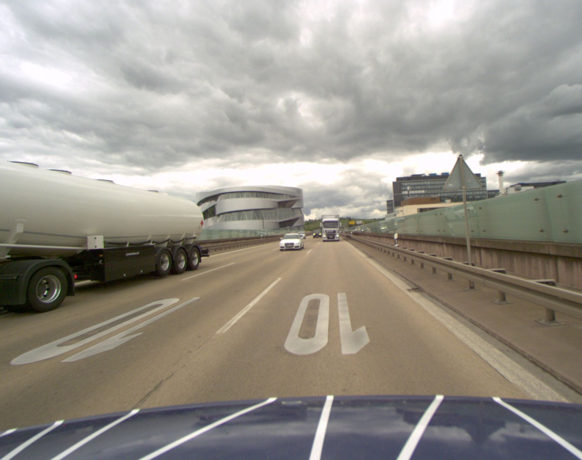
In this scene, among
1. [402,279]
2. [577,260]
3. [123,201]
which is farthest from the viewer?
[123,201]

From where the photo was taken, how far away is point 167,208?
13.3 m

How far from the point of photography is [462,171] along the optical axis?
6.72 metres

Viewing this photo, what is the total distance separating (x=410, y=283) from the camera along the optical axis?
29.2ft

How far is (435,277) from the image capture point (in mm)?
9216

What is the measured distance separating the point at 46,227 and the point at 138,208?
3.30 meters

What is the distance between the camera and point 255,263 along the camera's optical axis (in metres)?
18.4

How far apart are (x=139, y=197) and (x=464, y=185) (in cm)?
1038

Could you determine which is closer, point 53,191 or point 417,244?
point 53,191

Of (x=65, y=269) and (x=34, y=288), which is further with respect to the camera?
(x=65, y=269)

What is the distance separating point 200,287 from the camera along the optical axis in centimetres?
1087

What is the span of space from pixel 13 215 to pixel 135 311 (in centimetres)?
306

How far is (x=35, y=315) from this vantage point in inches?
295

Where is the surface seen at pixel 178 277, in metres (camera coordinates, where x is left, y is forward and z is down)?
(4.40, 13.79, 1.92)

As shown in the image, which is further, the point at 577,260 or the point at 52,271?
the point at 52,271

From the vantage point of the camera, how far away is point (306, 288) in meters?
9.56

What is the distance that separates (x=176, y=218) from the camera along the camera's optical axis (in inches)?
541

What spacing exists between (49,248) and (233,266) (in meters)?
8.97

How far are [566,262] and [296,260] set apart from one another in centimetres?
1421

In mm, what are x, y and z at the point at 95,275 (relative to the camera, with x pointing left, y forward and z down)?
(5161, 9509, 1237)

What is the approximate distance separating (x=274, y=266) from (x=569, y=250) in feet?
40.6

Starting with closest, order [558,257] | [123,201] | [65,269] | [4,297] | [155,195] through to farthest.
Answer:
1. [558,257]
2. [4,297]
3. [65,269]
4. [123,201]
5. [155,195]

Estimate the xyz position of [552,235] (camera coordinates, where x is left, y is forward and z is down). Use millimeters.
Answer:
(-4675, 5215, 92)
